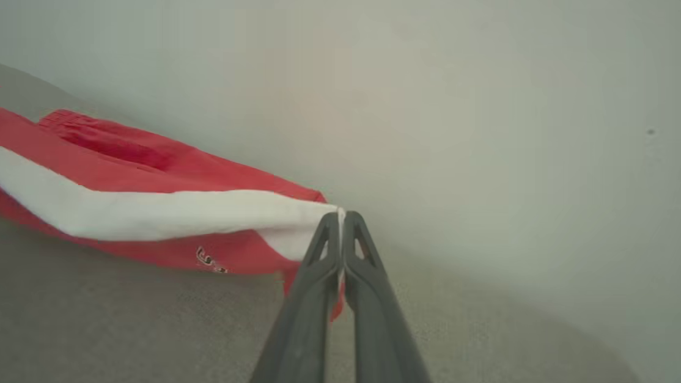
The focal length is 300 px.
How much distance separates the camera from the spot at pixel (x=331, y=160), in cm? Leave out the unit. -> 47.5
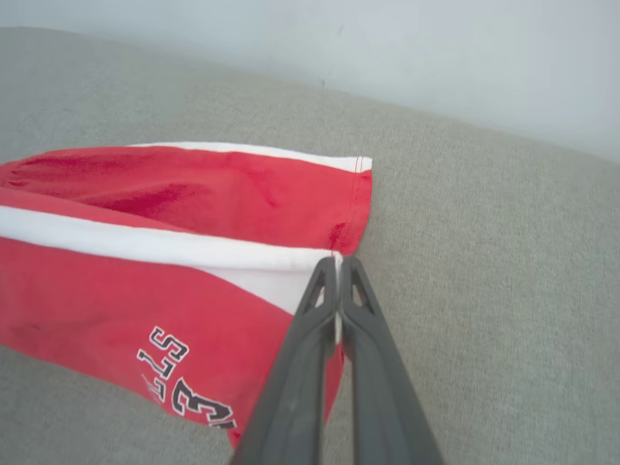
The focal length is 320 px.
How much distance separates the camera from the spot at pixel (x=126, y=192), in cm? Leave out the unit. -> 28.4
